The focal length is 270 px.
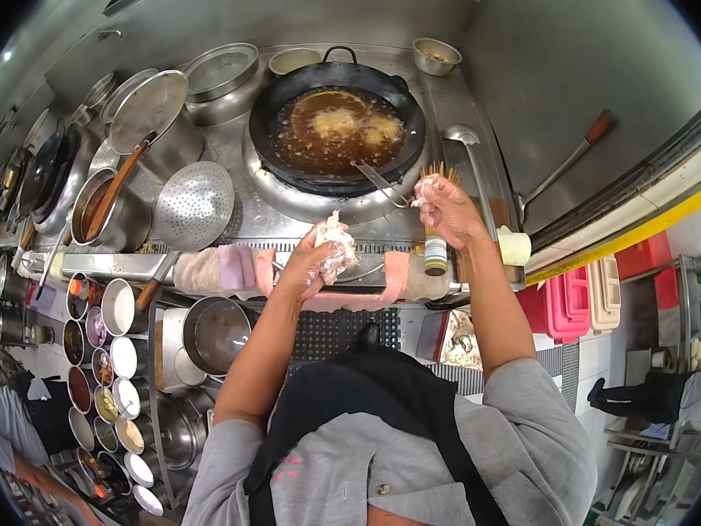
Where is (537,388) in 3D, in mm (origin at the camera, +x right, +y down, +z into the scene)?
(233, 154, 248)

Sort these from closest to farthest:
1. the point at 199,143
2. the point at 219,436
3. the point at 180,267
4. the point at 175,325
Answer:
the point at 219,436 < the point at 180,267 < the point at 199,143 < the point at 175,325

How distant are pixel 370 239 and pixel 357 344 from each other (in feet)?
2.451

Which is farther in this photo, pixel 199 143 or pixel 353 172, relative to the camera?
pixel 199 143

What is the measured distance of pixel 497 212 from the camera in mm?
653

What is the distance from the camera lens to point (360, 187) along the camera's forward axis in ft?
1.966

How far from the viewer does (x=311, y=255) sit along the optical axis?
0.412m

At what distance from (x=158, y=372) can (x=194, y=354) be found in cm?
74.1

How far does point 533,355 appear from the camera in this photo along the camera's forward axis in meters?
0.332

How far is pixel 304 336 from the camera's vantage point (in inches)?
50.50

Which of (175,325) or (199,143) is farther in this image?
(175,325)

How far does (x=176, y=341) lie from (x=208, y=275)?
76.9cm

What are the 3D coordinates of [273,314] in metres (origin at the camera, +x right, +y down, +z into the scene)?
(-0.120, 0.080, 0.405)

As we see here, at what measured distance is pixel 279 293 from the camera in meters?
0.413

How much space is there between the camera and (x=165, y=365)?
1018mm

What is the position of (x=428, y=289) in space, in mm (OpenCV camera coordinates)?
(185, 64, 623)

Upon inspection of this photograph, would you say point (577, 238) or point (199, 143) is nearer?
point (577, 238)

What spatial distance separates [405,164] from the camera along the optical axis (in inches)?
24.02

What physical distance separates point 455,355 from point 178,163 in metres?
1.228

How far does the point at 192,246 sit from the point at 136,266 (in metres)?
0.181

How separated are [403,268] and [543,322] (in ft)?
2.388

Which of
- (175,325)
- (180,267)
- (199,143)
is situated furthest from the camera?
(175,325)

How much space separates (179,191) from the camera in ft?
2.093
